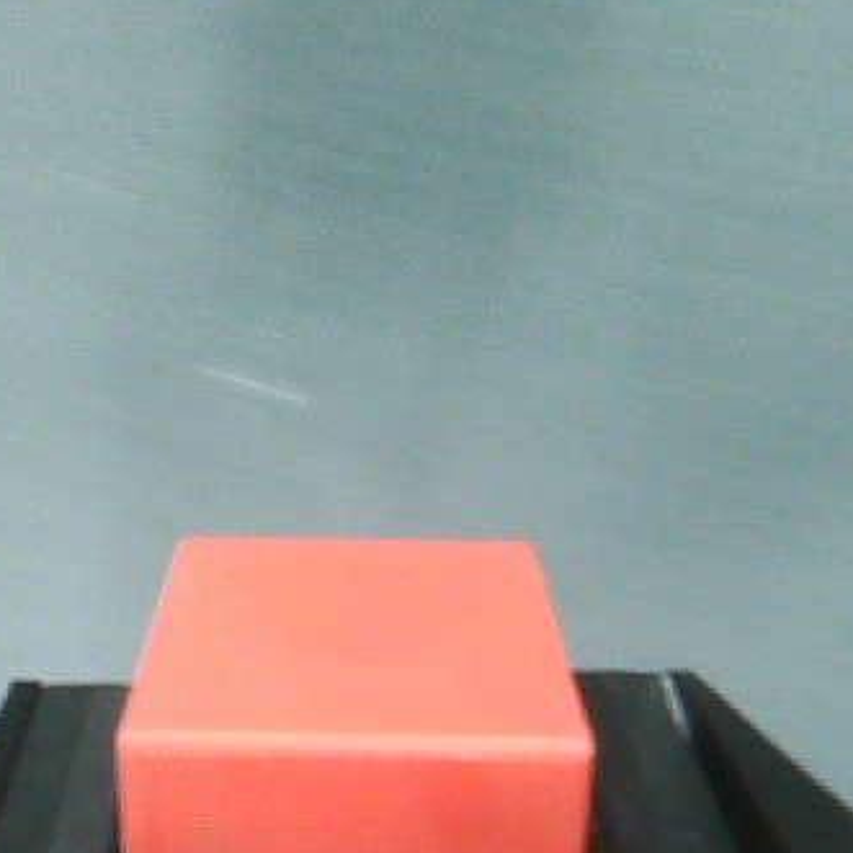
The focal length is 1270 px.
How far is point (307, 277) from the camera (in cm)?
22.4
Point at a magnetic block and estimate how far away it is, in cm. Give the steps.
Position in the image: (356, 751)
Opposite edges: (122, 809), (586, 809)
Size in the image = 586 - 122 = 464 px
Physical size ≈ 3.3 cm
Depth = focal length * physical size / size in the image = 1270 * 3.3 / 464 = 9.0 cm
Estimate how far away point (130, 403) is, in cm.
22.9
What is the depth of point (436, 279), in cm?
22.3
